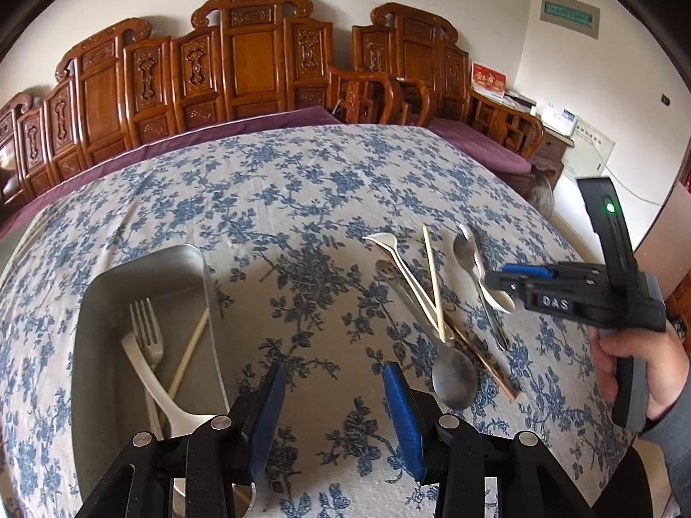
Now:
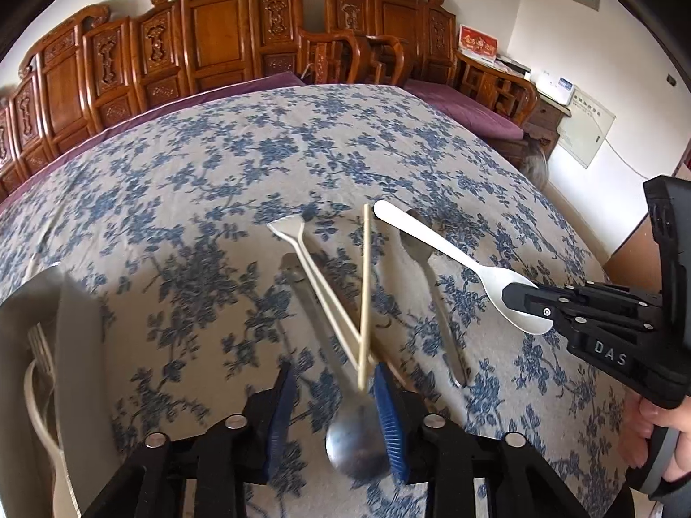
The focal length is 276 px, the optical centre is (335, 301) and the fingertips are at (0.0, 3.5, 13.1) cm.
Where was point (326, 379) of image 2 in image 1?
[420, 342]
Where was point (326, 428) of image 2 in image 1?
[427, 374]
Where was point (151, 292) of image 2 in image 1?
[268, 282]
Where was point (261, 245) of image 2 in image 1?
[357, 253]
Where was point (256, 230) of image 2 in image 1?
[350, 242]
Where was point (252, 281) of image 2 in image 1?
[357, 277]
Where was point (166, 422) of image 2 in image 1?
[299, 378]
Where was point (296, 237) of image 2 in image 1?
[393, 248]
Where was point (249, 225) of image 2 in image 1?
[344, 238]
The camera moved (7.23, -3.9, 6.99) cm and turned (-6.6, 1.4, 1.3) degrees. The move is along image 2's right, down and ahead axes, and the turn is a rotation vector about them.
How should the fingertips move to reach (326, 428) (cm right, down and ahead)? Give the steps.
Match in image 1: (427, 374)
Lens distortion: too large to triangulate
Depth by eye ≈ 14.3 cm
Right of the camera ≈ -0.5 cm
Down from the camera ≈ 7.1 cm
From the fingertips = (right, down, depth) − fingertips = (-0.5, 7.1, 14.3) − (0.0, 3.5, 13.1) = (-0.5, 3.6, 1.2) cm
Between the fingers? no
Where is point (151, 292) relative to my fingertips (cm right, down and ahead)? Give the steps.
Match in image 1: (268, 282)
Lens distortion: too large to triangulate
Depth by eye ≈ 17.8 cm
Right of the camera ≈ -14.2 cm
Down from the camera ≈ -0.6 cm
From the fingertips = (right, down, depth) − fingertips = (-14.2, -0.6, 17.8) − (0.0, 3.5, 13.1) = (-14.2, -4.1, 4.7) cm
Between the fingers? no
